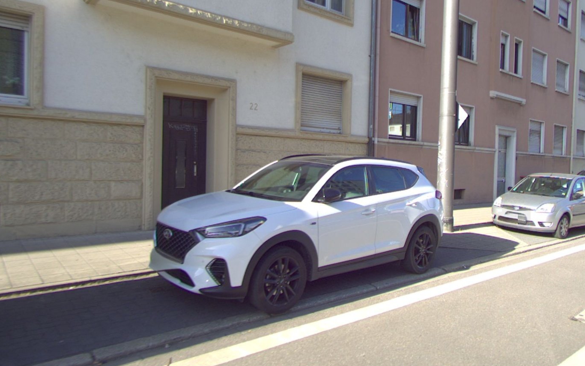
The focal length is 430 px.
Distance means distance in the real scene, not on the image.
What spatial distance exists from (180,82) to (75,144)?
229 cm

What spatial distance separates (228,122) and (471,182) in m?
10.3

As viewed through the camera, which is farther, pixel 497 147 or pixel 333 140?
pixel 497 147

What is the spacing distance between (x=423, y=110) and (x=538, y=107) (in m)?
8.72

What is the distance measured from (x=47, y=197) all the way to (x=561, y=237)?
34.9 feet

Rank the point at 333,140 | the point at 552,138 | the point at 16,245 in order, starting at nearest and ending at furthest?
the point at 16,245 → the point at 333,140 → the point at 552,138

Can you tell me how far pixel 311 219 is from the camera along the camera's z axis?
15.4 feet

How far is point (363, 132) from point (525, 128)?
10.3 meters

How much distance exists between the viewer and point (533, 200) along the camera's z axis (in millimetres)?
9825

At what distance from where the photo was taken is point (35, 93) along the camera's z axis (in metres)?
7.08

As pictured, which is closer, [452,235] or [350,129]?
[452,235]

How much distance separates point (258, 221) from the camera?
4331 mm

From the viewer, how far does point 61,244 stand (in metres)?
6.86

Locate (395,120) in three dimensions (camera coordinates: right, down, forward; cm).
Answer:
(334, -196, 1357)

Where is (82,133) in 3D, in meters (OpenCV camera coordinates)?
(-3.68, -0.84, 7.61)

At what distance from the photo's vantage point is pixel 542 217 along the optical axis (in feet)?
31.4

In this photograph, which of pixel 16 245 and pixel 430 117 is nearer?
pixel 16 245

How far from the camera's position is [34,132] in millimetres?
7162

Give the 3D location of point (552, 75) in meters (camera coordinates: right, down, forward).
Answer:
(12.45, -4.94, 19.70)

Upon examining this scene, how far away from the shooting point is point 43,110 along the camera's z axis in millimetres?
7146

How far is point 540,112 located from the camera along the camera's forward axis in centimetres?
1902

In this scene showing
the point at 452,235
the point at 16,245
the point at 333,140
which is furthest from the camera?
the point at 333,140

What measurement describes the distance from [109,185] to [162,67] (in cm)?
239
